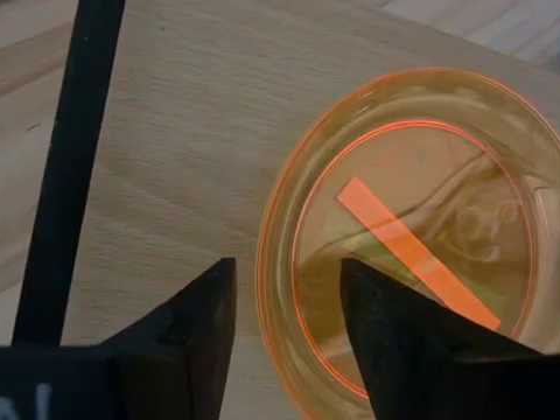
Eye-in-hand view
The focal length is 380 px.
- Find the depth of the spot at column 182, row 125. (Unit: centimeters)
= 13.7
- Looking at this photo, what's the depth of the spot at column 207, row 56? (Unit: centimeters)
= 14.1
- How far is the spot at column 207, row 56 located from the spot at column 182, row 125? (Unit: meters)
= 0.028
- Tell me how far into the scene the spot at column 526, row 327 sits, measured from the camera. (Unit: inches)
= 6.9
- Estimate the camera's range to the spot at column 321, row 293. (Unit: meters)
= 0.147
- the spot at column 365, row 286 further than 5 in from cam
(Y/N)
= N
